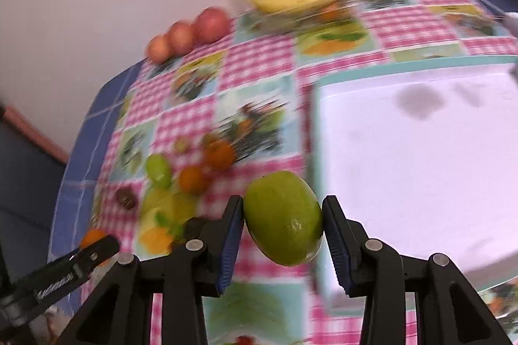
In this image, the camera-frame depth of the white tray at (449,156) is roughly 183 millimeters.
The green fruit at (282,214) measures 36 millimeters across.
